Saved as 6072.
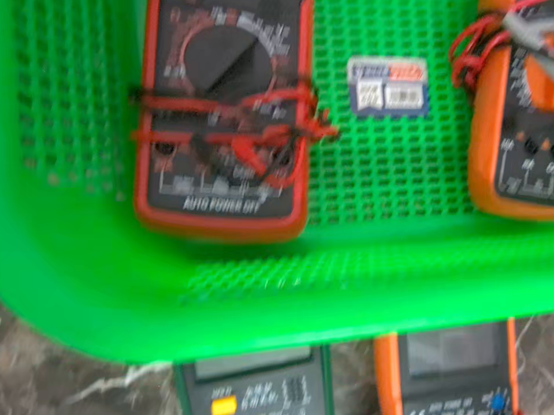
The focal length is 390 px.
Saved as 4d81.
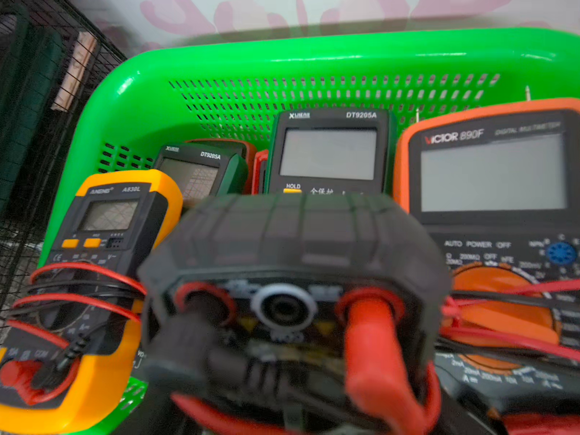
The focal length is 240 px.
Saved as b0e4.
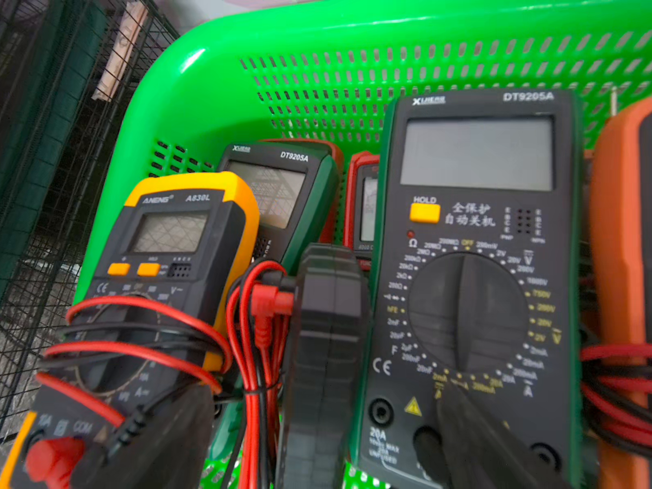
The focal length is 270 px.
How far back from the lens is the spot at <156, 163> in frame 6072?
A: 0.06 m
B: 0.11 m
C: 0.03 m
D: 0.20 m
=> D
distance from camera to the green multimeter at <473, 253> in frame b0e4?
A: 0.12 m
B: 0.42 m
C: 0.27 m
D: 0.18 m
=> A
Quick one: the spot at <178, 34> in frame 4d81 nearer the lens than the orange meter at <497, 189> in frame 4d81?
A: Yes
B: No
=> B
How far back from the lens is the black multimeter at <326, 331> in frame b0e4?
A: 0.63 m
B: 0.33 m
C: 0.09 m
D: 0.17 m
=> C
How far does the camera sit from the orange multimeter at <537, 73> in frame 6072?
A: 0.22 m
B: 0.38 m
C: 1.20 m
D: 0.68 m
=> A
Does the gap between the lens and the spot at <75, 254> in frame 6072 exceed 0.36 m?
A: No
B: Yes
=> A
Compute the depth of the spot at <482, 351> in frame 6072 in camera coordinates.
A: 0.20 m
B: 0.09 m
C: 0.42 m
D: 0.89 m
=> A
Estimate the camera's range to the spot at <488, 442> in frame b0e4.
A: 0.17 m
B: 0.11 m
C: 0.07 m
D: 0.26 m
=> C
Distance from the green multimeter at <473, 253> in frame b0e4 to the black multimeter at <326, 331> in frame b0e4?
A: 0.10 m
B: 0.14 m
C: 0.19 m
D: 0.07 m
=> D
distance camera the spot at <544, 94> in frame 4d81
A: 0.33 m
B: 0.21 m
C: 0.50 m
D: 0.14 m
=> D
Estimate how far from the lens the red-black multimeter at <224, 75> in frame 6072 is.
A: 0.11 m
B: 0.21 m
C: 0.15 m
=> B
